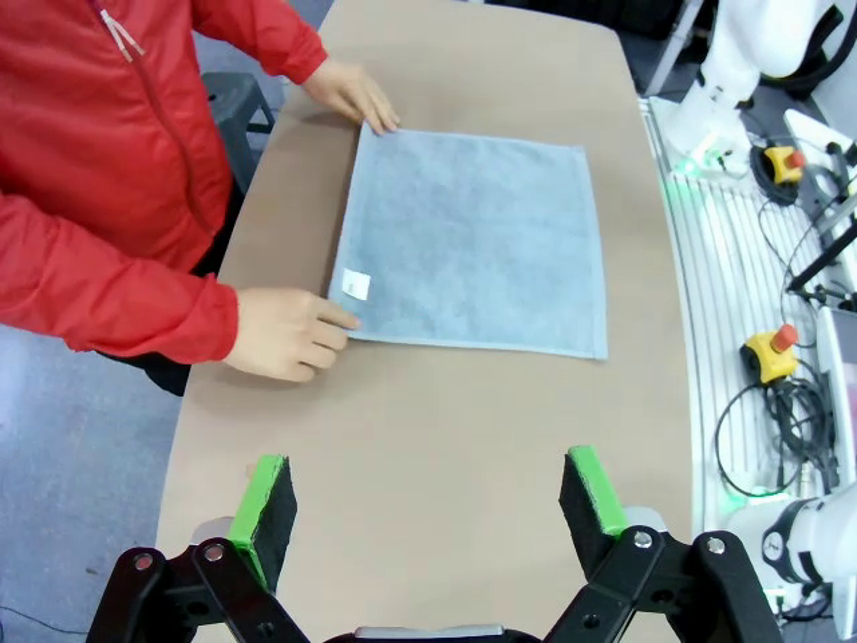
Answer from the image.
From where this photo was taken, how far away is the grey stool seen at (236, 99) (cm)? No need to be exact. 134
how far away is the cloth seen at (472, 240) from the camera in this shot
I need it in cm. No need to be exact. 61
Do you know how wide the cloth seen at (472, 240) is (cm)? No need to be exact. 34
